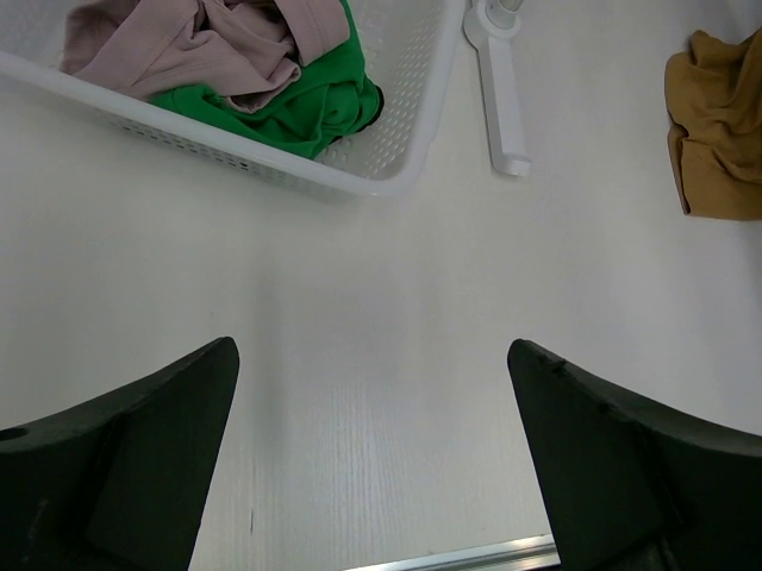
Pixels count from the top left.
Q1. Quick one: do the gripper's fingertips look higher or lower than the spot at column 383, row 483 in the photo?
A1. higher

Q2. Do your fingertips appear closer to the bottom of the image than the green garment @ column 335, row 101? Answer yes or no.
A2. yes

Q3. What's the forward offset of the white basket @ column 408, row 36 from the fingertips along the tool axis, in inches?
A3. 14.8

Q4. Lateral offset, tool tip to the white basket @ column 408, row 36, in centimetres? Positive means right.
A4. 2.4

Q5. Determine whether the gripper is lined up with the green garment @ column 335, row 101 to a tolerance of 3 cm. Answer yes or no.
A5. no

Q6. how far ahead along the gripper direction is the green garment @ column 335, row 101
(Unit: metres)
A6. 0.247

